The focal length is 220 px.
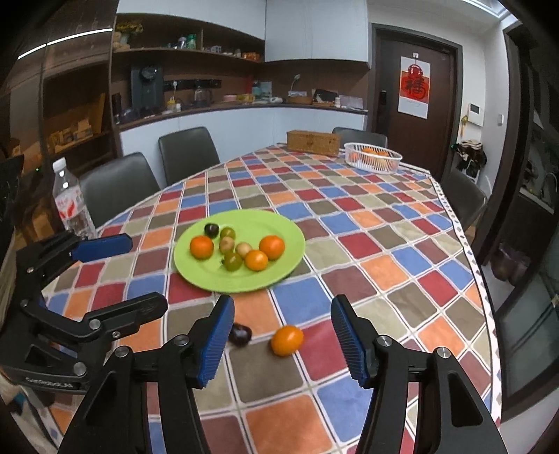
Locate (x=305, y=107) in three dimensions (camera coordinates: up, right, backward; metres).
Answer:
(1.267, 0.212, -1.755)

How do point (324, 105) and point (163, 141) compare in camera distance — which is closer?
point (163, 141)

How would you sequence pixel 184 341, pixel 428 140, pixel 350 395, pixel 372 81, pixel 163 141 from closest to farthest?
pixel 184 341, pixel 350 395, pixel 163 141, pixel 372 81, pixel 428 140

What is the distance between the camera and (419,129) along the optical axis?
5.654ft

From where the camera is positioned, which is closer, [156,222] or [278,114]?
[156,222]

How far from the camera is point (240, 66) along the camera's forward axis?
1.70 meters

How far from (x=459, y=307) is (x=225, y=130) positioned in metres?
1.62

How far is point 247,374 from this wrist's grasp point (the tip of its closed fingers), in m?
0.13

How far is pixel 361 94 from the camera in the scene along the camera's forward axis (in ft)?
5.46

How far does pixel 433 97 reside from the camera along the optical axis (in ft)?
4.74

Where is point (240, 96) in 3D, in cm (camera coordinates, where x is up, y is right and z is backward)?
(141.6, -42.0, -175.2)

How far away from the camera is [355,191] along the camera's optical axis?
1.952ft

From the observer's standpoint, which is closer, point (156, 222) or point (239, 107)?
point (156, 222)

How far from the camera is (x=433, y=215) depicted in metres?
0.49

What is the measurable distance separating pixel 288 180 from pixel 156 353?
2.048 ft

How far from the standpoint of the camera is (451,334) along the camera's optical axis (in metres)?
0.21

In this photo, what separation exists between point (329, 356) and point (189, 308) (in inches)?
7.38

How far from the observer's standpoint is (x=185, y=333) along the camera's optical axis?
227 millimetres

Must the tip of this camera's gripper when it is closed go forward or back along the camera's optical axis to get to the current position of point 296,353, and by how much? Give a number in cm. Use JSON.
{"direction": "forward", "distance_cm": 8.6}

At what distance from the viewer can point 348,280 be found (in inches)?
12.13

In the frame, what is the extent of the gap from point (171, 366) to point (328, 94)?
91.57 inches

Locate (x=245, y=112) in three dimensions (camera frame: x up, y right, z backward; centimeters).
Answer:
(104.0, -30.3, -151.1)

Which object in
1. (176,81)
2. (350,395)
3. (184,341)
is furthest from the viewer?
(176,81)

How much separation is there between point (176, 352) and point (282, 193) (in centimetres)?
51.7

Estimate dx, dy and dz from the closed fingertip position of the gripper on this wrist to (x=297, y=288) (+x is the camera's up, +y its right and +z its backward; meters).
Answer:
(-0.030, 0.019, -0.166)

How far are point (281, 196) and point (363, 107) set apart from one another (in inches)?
73.06

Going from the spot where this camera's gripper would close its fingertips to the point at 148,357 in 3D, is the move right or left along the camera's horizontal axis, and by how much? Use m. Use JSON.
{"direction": "left", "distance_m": 0.057}
